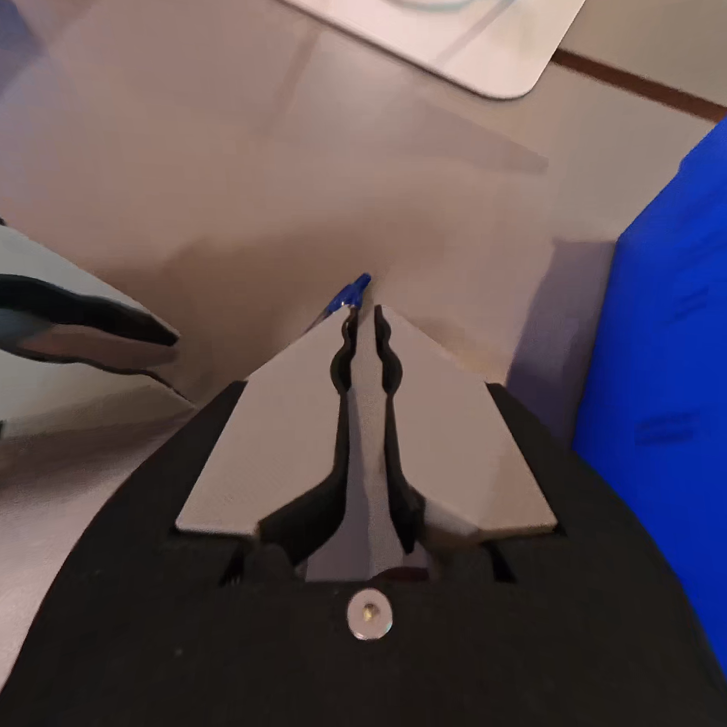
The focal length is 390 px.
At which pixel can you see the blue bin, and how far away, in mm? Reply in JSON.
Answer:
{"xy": [687, 334], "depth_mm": 126}

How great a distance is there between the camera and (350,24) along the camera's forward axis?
9.90 inches

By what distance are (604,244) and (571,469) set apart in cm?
19.8

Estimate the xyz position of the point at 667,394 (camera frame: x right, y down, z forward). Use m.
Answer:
(0.099, 0.009, 0.126)

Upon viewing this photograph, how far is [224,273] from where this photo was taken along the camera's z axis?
19.8 centimetres

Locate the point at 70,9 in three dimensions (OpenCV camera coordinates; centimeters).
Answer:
(-18.8, -22.8, 24.2)

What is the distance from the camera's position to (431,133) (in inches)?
9.25

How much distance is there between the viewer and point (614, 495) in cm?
7.0

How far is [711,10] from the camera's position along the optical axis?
292mm

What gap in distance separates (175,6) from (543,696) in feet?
1.221

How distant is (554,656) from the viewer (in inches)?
1.87

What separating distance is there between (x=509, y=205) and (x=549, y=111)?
0.282 feet

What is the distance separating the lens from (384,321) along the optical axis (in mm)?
121

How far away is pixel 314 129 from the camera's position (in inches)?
9.01

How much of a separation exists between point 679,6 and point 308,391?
436 millimetres
